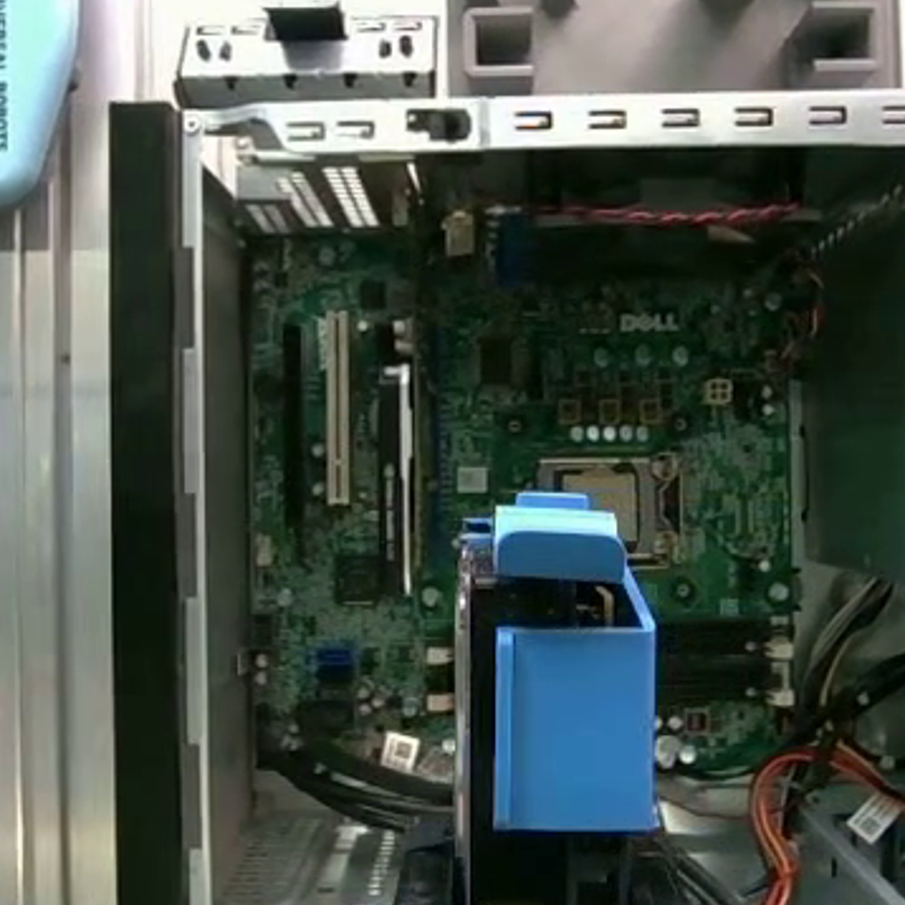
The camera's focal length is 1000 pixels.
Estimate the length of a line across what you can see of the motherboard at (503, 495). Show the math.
Physical size ≈ 24.1 cm
Edges: (256, 495), (789, 495)
Apparent size = 789 - 256 = 533 px
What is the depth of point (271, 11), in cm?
33.4
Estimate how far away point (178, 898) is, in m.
0.297
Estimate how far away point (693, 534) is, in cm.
45.1
